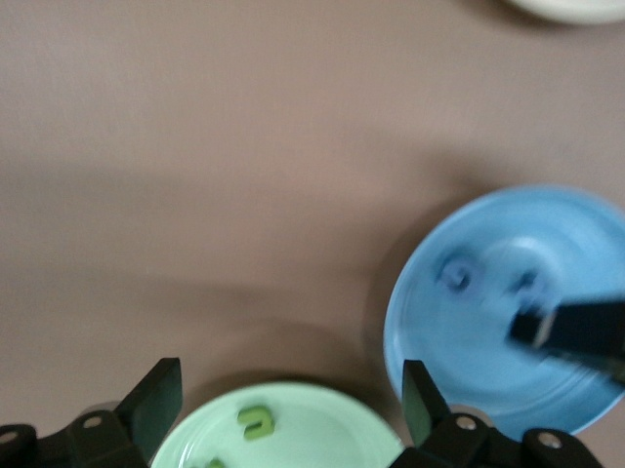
Prompt: Work out how far the point at (589, 302) is from the camera's viewpoint. No need to be exact.
Response: I'd estimate 196 mm.

Prompt: Could you work out the distance between the green plate seen at (322, 429) and the green letter seen at (256, 423)? No need to be exact.
Response: Roughly 52 mm.

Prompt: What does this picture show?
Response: A robot gripper's black fingers are over a light brown surface with a green plate holding green pieces, a blue plate holding small blue pieces with a dark object reaching over it, and part of a whitish round item in the top corner.

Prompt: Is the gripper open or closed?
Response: It is open.

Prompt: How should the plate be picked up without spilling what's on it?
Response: Grip the rim and keep it level.

Prompt: How much distance separates the camera from the green plate seen at (322, 429)? No need to be exact.
Response: About 293 mm from the camera.

Prompt: Tell me the distance from the viewpoint to the green letter seen at (256, 423). No need to be exact.
Response: 288 mm.

